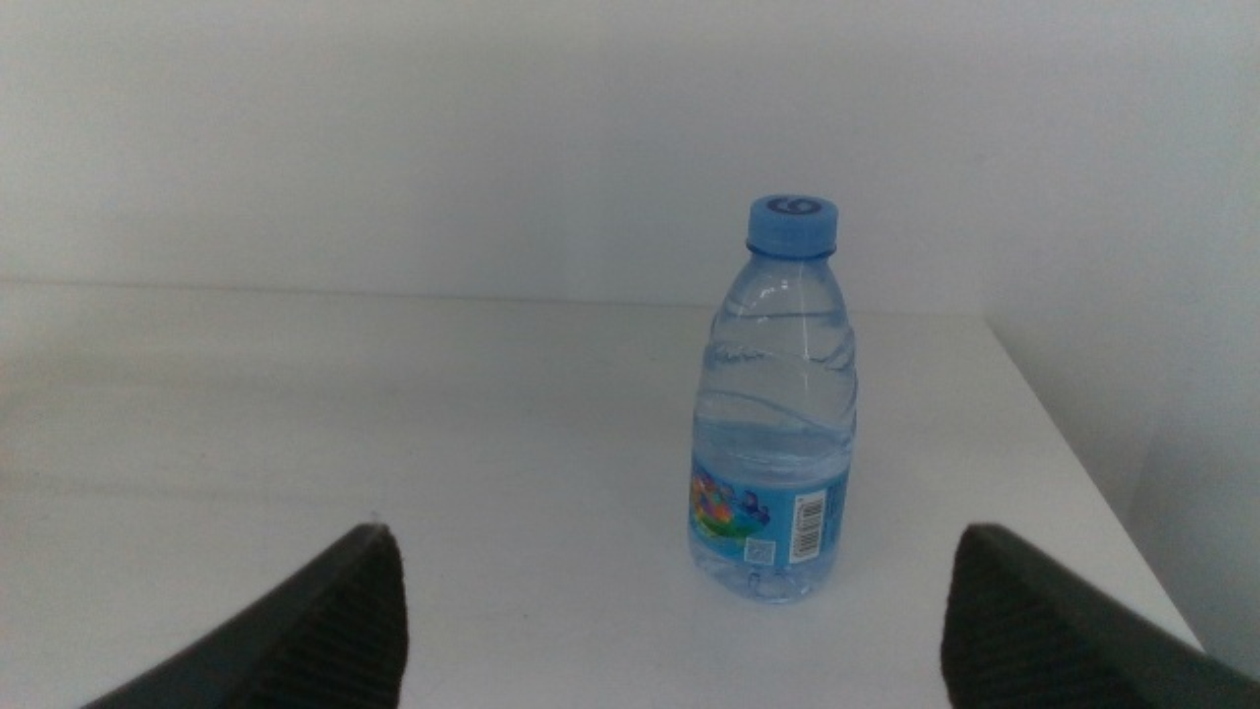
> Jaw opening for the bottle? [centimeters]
6.4 centimeters.
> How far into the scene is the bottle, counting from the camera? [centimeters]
34.2 centimeters.
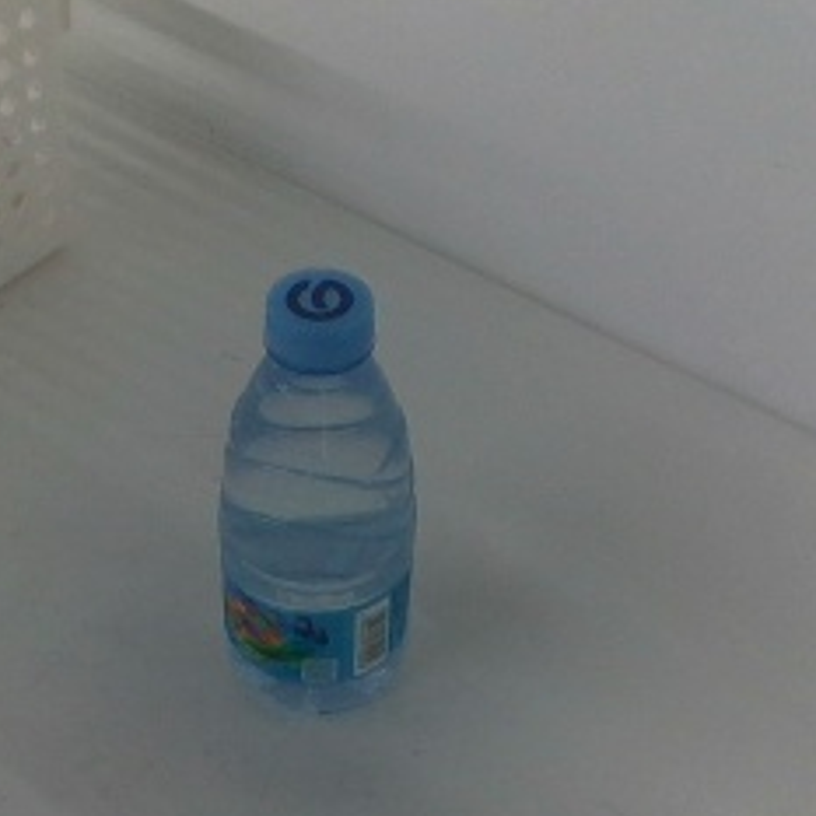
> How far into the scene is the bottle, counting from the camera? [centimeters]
47.9 centimeters.
